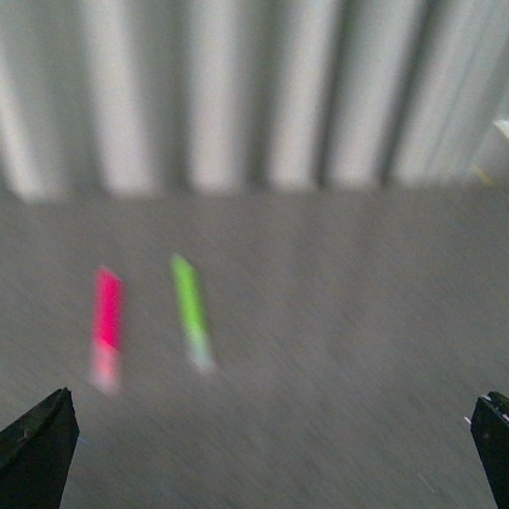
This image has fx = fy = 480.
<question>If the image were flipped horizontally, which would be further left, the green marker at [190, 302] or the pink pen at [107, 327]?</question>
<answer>The green marker</answer>
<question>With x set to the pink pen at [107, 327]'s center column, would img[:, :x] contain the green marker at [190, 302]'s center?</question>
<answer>No</answer>
